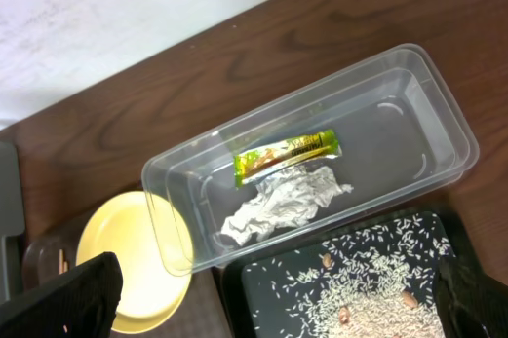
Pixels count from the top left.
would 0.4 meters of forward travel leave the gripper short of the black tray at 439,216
no

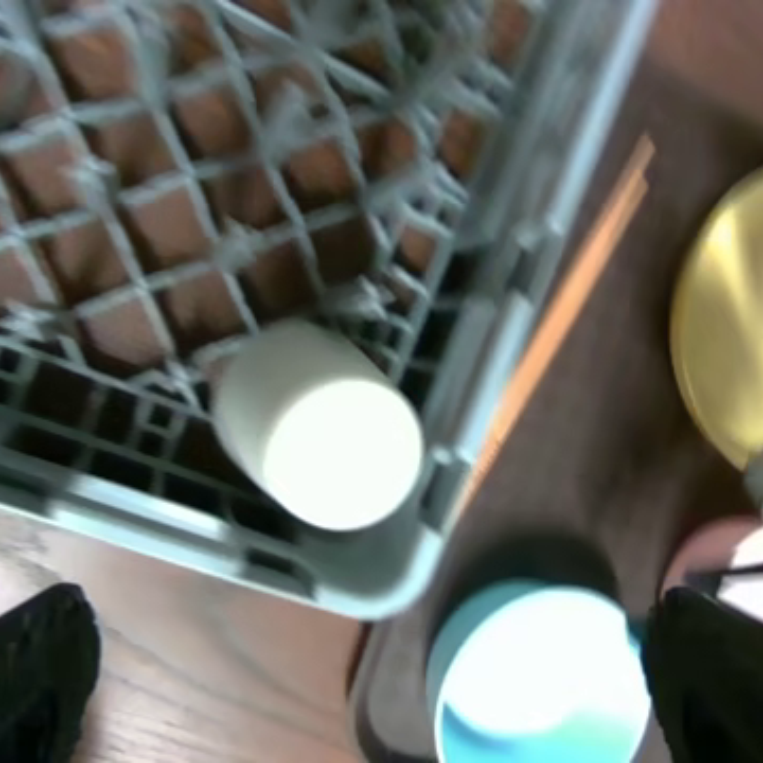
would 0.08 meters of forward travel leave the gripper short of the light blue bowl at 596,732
yes

